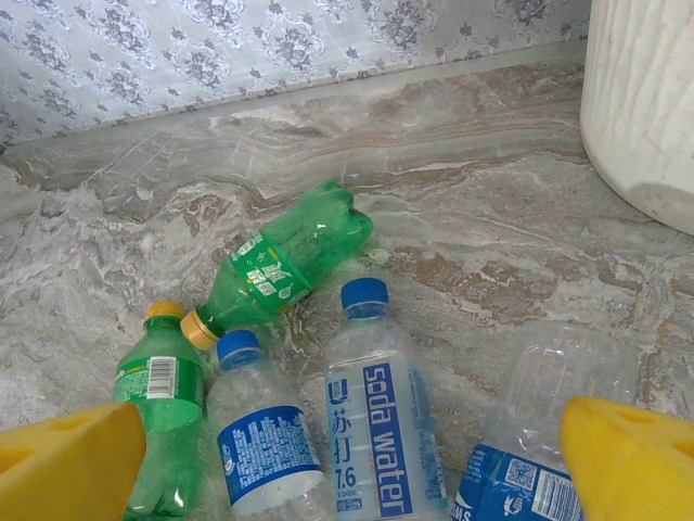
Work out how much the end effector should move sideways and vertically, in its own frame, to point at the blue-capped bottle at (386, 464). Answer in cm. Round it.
2 cm to the right, then 11 cm down.

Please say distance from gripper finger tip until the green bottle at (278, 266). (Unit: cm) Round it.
Around 21 cm.

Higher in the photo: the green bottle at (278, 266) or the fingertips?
The green bottle at (278, 266).

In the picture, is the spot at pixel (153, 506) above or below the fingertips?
Below.

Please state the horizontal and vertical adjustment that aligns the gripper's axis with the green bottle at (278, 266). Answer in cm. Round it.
5 cm to the left, then 6 cm down.

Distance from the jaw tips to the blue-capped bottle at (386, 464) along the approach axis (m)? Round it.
Around 0.08 m.

